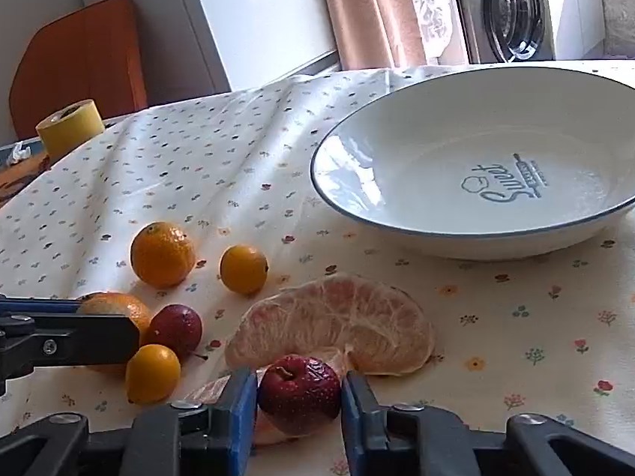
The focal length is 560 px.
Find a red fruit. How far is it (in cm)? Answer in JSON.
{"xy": [301, 388], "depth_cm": 13.2}
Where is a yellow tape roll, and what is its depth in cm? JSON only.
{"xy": [63, 131], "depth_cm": 60.7}
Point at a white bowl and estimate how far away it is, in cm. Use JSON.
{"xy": [496, 162], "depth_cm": 32.4}
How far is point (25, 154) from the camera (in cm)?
70.6
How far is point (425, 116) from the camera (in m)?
0.36
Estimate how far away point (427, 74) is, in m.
0.51
